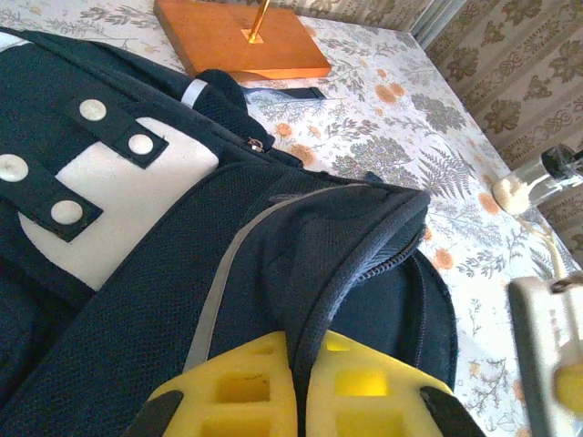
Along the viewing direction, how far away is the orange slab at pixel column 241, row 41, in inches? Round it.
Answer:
18 inches.
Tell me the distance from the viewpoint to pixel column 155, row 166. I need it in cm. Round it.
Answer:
22 centimetres.
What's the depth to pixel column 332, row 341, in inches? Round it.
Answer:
3 inches.
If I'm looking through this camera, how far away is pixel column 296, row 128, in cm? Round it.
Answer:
44 centimetres.
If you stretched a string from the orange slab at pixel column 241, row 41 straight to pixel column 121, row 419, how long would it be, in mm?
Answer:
431 millimetres.
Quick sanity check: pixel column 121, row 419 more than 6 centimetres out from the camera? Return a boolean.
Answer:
True
